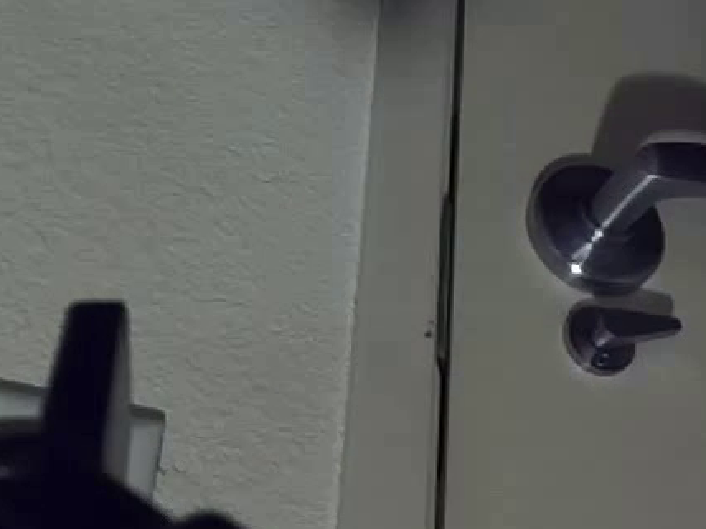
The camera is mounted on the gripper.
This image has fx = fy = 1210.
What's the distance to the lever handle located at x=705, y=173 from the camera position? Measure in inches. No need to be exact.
23 inches

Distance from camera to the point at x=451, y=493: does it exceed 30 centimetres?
yes

